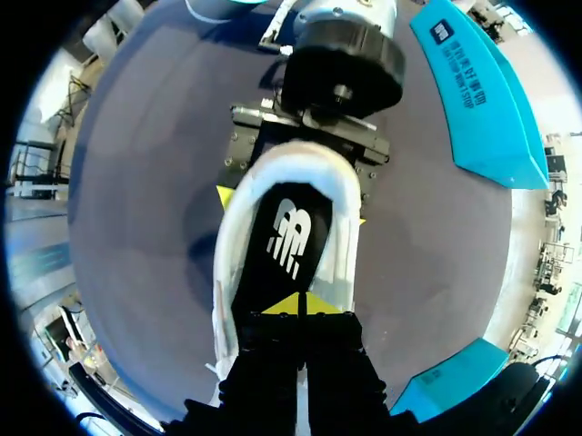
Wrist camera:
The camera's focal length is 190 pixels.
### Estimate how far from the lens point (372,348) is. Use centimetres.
21.9 centimetres.

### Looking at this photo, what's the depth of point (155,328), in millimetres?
169 millimetres.

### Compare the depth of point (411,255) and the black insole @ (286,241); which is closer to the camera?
The black insole @ (286,241).

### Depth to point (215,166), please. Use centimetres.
17.2 centimetres.

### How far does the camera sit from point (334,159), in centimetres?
7.6 centimetres.

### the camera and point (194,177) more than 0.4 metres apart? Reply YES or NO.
NO.

